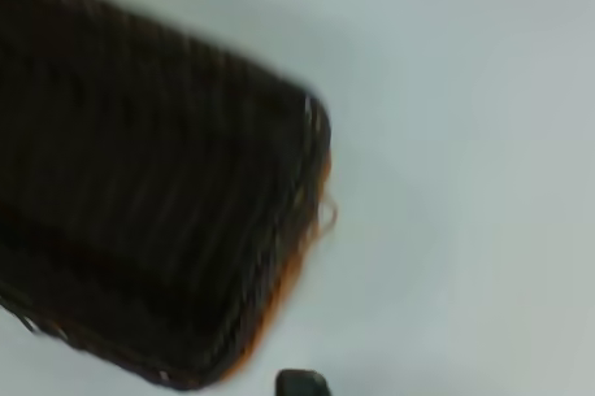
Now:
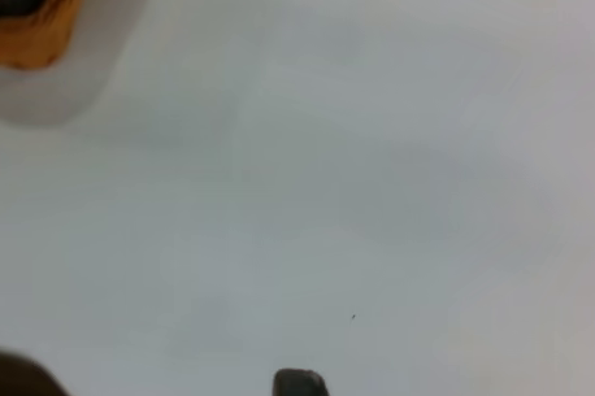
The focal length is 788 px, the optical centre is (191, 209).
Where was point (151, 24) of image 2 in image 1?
[301, 309]
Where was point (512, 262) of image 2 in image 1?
out of view
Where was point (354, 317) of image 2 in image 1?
out of view
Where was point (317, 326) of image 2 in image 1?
out of view
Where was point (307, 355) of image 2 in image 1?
out of view
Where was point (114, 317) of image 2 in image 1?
out of view
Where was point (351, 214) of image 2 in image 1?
out of view
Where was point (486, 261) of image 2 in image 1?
out of view
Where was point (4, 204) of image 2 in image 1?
out of view
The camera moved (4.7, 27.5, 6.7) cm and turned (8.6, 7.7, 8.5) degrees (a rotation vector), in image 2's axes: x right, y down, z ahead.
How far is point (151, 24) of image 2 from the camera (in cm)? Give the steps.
Match in image 1: (301, 309)
Lens distortion: small
Corrected for the turn = (301, 309) rotated by (-8.6, -7.7, -8.5) degrees = (219, 420)
Shift in y = 420 - 24 = 396 px
Pixels from centre = 420 - 209 = 211 px
Depth = (focal length · move down - pixels from centre · move ahead) / shift = (788 · 27.5 - 211 · 6.7) / 396 = (21670 - 1413.7) / 396 = 20256.3 / 396 = 51.2 cm
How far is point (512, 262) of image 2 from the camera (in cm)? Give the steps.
Match in image 1: out of view, so can't triangulate
Estimated depth ≈ 45.7 cm
